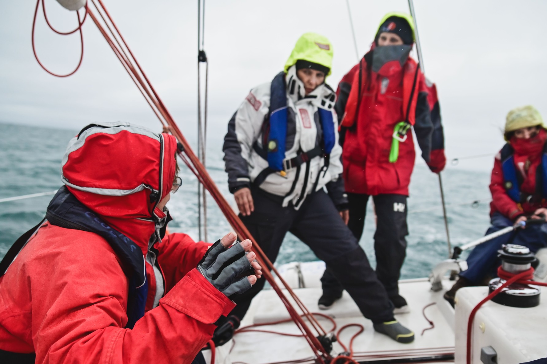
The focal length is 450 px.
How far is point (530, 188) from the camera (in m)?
2.731
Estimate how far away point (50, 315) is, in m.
0.980
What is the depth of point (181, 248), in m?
1.557
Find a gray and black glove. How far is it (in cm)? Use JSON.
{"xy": [226, 268], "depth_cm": 109.6}
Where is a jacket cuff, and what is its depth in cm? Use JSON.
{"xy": [198, 299], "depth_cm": 105.6}
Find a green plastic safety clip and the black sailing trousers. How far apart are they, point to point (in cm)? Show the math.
Green plastic safety clip: at (398, 139), depth ≈ 233.2 cm
Black sailing trousers: at (322, 244), depth ≈ 213.3 cm
Gap in the image plane ≈ 67.3 cm
Depth gap = 233.2 − 213.3 = 19.9 cm
Distance = √(gap in the image plane² + depth gap²) = √(67.3² + 19.9²) = 70.2 cm
